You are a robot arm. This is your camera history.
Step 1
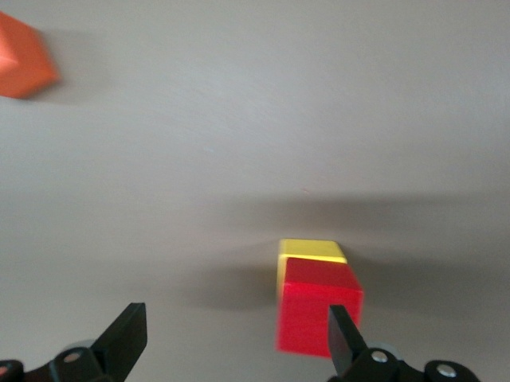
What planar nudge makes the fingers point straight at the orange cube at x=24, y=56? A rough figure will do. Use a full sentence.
Before approaching the orange cube at x=24, y=56, the arm must first move 178 millimeters left and 166 millimeters up.

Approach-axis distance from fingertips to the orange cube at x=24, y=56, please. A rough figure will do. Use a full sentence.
Moving straight along its axis, the tool tip reaches the level of the orange cube at x=24, y=56 after 98 millimeters.

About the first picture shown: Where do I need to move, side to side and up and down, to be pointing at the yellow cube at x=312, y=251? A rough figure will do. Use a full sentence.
You point straight at the yellow cube at x=312, y=251 after moving 55 millimeters right and 9 millimeters up.

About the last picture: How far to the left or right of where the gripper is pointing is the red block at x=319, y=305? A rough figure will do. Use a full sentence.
Laterally, the red block at x=319, y=305 lies away from the gripper tips by 49 millimeters right.

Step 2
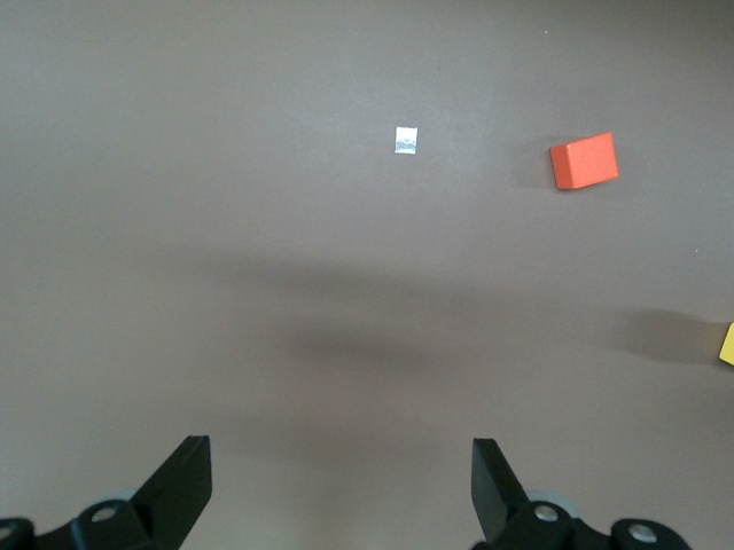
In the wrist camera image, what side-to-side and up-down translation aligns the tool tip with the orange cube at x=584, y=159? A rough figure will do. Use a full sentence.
In the plane normal to the approach direction, the tool must move to align with the orange cube at x=584, y=159 by 236 millimeters right and 162 millimeters up.

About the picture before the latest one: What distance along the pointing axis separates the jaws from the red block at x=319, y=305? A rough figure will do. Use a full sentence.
Projected onto the approach axis, the distance from the fingertips to the red block at x=319, y=305 comes to 30 millimeters.

